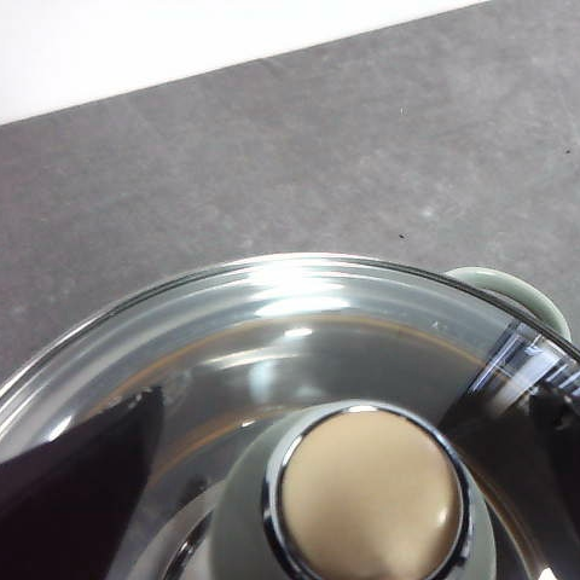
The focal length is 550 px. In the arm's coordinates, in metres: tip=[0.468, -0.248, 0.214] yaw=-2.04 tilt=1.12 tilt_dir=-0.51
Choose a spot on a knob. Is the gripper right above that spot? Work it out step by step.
Knob: at (371, 498)
Where the gripper would land: (349, 401)
Error right in the picture ≈ 0.005 m
Error up in the picture ≈ -0.022 m
Picture right, in the arm's axes = (cos(yaw), sin(yaw)) = (cos(-2.04), sin(-2.04)) = (-0.452, -0.892)
Picture up, in the arm's axes = (-sin(yaw), cos(yaw)) = (0.892, -0.452)
Move = error right × picture right + error up × picture up = 0.005 × (-0.452, -0.892) + (-0.022) × (0.892, -0.452) = (-0.022, 0.005) m
New position = tip + move = (0.468, -0.248) + (-0.022, 0.005) = (0.446, -0.243) m
Length of the move = √((-0.022)² + 0.005²) = 0.023 m
Lined up (within 0.02 m)? 0.023 ≥ 0.02, so no
